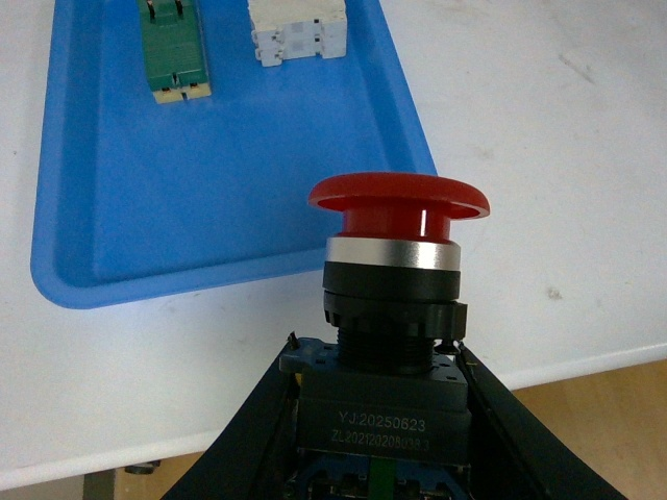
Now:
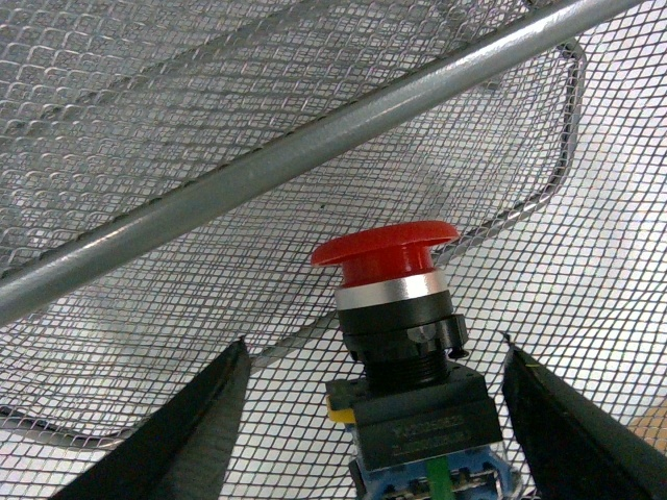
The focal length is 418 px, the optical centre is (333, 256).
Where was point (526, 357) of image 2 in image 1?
on the gripper
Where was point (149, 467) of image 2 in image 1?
on the gripper
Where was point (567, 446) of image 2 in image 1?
on the gripper
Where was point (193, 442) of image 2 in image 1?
on the gripper
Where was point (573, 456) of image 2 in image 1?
on the gripper
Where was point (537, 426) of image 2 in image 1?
on the gripper
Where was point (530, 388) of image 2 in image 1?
on the gripper
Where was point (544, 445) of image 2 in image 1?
on the gripper
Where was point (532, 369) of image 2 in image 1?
on the gripper
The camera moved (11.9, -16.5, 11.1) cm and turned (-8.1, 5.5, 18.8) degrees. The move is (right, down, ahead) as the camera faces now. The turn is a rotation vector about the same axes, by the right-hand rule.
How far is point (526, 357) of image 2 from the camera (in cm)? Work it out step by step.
Same point in image 1: it moves with the camera, so can't triangulate
Depth ≈ 9.6 cm
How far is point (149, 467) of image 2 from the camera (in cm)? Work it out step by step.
Same point in image 1: it moves with the camera, so can't triangulate
Depth ≈ 6.2 cm
